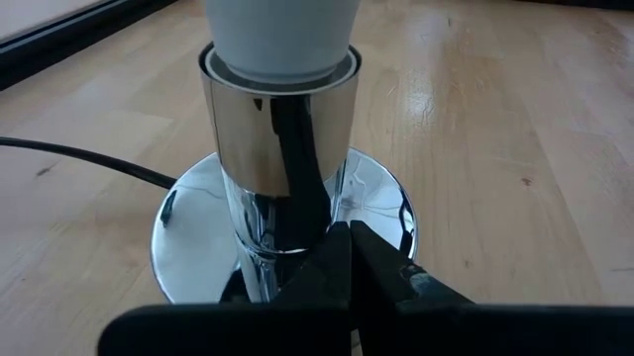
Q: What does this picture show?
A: A shiny chrome stand with a round base sits on a wooden surface, with a white object in its top, a dark cord to the left and the dark gripper in front.
Q: Tell me how far into the scene the round chrome disc at x=188, y=248 sits, measured from the camera. Measure in cm. A rough figure will do. Just the number.
A: 12
Q: How far is it from the round chrome disc at x=188, y=248 over to pixel x=563, y=156 (cm)? A rough figure will do. Just the number.
A: 28
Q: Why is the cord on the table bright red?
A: The cord isn't red; it's black.
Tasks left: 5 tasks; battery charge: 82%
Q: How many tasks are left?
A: 5 tasks
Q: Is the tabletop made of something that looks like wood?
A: Yes, it looks like wood.
Q: Any idea how far pixel x=512, y=58 is from the chrome socket at x=277, y=129 (cm)? A rough figure will do. Just the number.
A: 39
